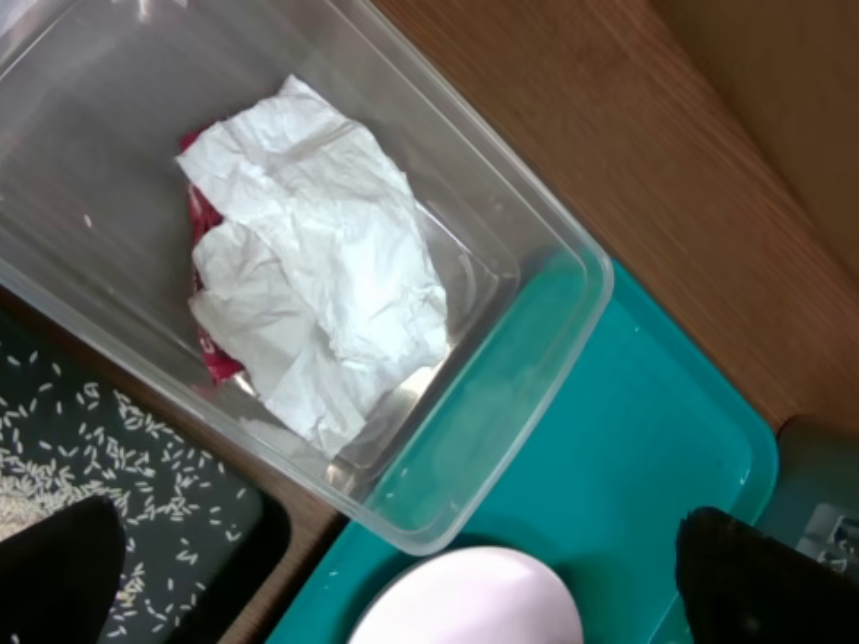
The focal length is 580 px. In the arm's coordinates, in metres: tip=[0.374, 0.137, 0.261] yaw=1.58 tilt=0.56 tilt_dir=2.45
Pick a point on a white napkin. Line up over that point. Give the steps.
White napkin: at (319, 305)
Spot straight below the gripper: (243, 373)
Offset right in the picture ≈ 0.038 m
Offset up in the picture ≈ 0.035 m
Picture right, in the arm's axes = (cos(yaw), sin(yaw)) = (cos(1.58), sin(1.58)) = (-0.009, 1.000)
Picture up, in the arm's axes = (-sin(yaw), cos(yaw)) = (-1.000, -0.009)
Move = offset right × picture right + offset up × picture up = 0.038 × (-0.009, 1.000) + 0.035 × (-1.000, -0.009) = (-0.035, 0.038) m
Goal = tip + move = (0.374, 0.137) + (-0.035, 0.038) = (0.339, 0.175) m
Length of the move = √((-0.035)² + 0.038²) = 0.052 m
Lined up to begin with (within 0.02 m)? 0.052 ≥ 0.02, so no
